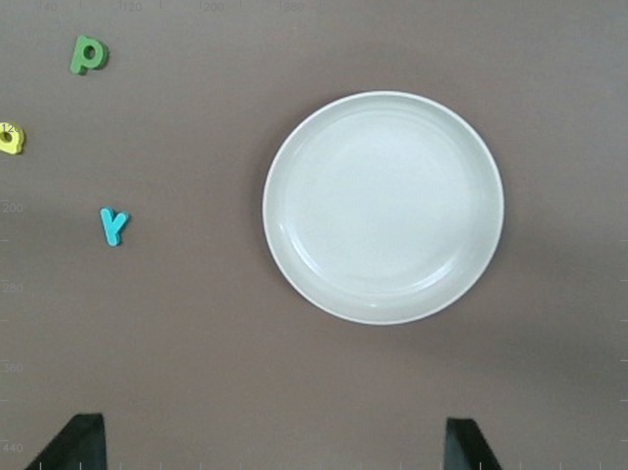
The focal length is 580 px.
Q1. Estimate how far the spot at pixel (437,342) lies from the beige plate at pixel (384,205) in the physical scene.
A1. It's about 13.9 cm.

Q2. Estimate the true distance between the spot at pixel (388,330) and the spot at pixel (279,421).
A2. Around 14.3 cm.

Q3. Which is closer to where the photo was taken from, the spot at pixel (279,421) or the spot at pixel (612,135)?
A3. Should be the spot at pixel (612,135).

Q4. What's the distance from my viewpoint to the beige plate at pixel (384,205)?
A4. 49.7 cm from the camera.

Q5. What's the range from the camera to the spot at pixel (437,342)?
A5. Approximately 53.0 cm.

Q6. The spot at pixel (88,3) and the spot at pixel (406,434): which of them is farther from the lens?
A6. The spot at pixel (406,434) is more distant.

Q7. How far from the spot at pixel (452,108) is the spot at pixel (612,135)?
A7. Around 13.3 cm, point to point.

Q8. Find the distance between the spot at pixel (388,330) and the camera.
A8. It's roughly 53.1 cm from the lens.

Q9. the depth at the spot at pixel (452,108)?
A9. Roughly 47.4 cm from the viewpoint.

